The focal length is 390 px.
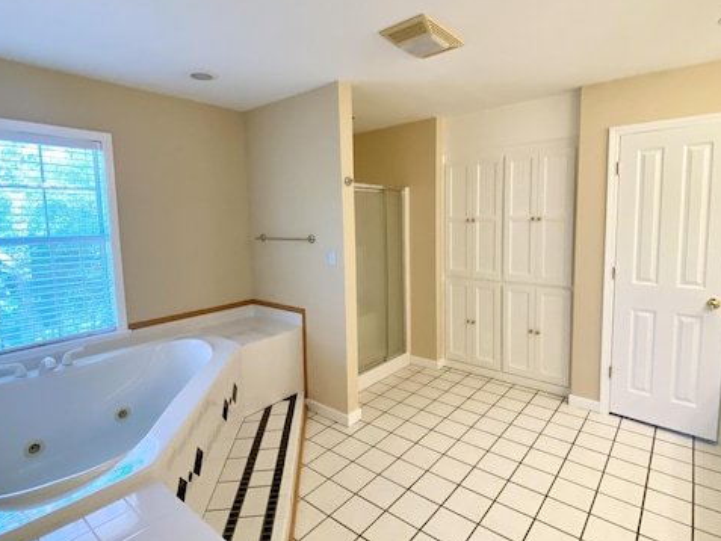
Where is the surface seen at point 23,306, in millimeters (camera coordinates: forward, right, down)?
(2213, -1885, 195)

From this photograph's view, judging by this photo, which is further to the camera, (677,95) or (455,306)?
(455,306)

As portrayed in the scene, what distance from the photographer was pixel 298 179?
2764mm

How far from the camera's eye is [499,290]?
3.24 m

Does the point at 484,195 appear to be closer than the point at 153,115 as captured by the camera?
No

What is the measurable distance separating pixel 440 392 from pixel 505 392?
1.69 ft

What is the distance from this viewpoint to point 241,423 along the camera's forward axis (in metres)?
2.54

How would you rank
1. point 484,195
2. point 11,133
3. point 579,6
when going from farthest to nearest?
point 484,195
point 11,133
point 579,6

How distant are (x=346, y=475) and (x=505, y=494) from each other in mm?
828

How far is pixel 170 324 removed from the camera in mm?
2856

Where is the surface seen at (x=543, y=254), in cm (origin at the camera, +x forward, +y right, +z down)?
(296, 142, -13)

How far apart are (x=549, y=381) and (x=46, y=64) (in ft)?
12.8

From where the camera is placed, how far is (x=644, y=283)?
96.3 inches

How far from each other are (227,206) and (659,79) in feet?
10.0

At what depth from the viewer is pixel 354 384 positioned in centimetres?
273

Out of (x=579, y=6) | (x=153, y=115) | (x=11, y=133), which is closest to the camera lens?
(x=579, y=6)

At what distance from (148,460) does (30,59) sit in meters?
2.17

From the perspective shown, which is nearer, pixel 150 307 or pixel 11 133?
pixel 11 133

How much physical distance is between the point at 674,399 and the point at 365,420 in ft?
6.52

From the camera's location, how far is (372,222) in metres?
3.37

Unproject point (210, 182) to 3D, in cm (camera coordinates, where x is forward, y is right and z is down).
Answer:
(299, -115, -69)

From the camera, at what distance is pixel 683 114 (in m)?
2.21

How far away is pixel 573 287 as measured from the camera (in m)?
2.77
